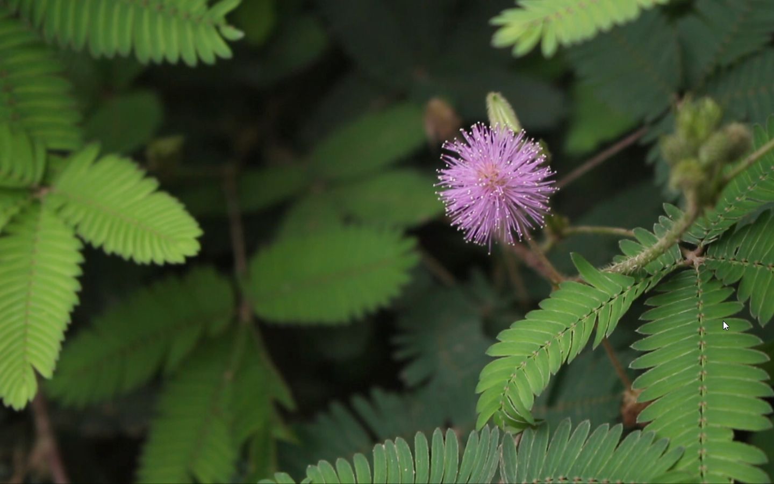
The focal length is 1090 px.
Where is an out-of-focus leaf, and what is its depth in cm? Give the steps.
Position in the image: (330, 275)
Endpoints: (248, 292), (416, 258)
Span in pixels = sqrt((416 - 248)**2 + (292 - 258)**2) = 171 px
Actual span ~ 3.4 cm
Depth = focal length * actual span / span in pixels = 1090 * 3.4 / 171 = 21.7 cm
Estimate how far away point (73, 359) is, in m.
0.21
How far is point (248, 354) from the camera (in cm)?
21.7
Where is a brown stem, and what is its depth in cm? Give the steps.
Position in the image: (601, 157)
Endpoints: (557, 186), (647, 128)
Span in pixels = sqrt((647 - 557)**2 + (186 - 128)**2) = 107 px
Actual span ~ 2.1 cm
Depth = focal length * actual span / span in pixels = 1090 * 2.1 / 107 = 21.4 cm
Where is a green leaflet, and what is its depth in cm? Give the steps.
Position in the image: (552, 341)
Endpoints: (478, 421), (671, 267)
Span in pixels = sqrt((671 - 478)**2 + (421 - 267)**2) = 247 px
Actual span ~ 3.7 cm
Depth = focal length * actual span / span in pixels = 1090 * 3.7 / 247 = 16.3 cm
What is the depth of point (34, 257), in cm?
18.2
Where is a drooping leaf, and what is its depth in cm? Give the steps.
Position in the image: (142, 337)
Endpoints: (51, 393), (228, 283)
Span in pixels = sqrt((228 - 51)**2 + (393 - 283)**2) = 208 px
Actual span ~ 4.1 cm
Depth = focal length * actual span / span in pixels = 1090 * 4.1 / 208 = 21.5 cm
